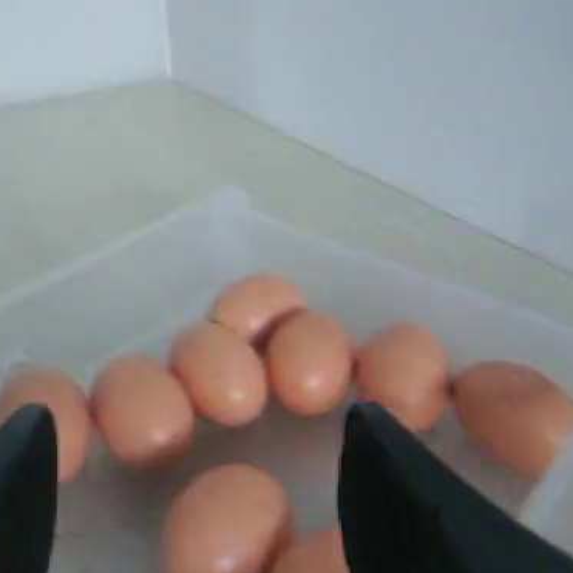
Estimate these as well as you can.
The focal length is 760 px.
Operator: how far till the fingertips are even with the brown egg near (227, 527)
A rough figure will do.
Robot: approximately 12 centimeters
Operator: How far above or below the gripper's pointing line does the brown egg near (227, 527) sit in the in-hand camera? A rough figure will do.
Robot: down 11 centimeters
